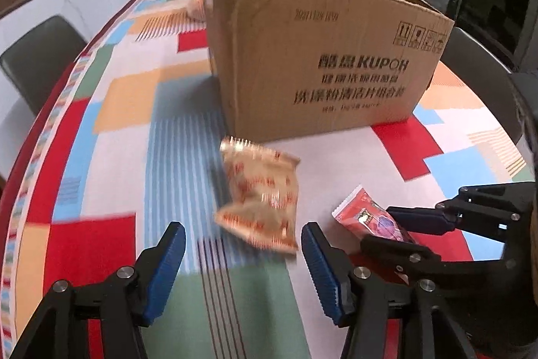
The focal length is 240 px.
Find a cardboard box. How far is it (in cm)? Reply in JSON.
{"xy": [323, 66], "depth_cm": 16.3}
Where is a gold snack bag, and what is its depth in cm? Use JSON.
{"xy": [259, 197], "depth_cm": 15.0}
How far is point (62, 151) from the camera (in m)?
0.226
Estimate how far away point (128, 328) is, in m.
0.050
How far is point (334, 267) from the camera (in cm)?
8.0
